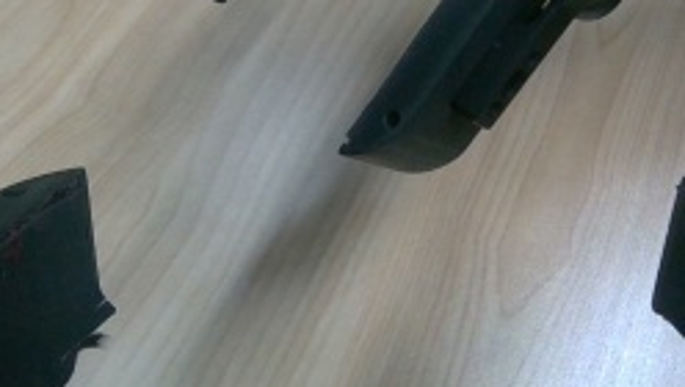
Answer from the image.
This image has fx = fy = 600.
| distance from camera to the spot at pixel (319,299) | 0.20m. |
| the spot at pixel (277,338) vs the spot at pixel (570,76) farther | The spot at pixel (570,76). |
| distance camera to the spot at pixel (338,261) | 0.21m. |
